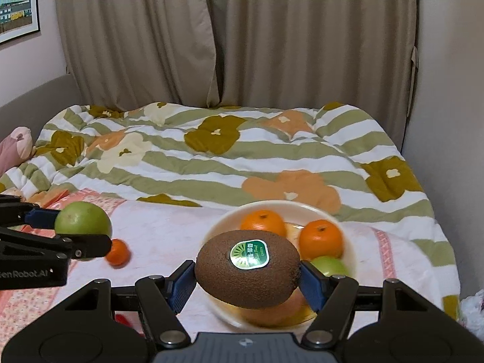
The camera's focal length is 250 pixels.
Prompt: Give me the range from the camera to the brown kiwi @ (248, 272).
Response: 11.7 centimeters

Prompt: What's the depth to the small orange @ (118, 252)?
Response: 31.3 centimeters

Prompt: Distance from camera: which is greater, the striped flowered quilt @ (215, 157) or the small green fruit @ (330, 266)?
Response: the striped flowered quilt

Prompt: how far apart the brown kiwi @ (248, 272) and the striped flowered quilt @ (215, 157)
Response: 81.2 centimeters

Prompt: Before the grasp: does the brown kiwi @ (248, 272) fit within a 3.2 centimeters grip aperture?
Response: no

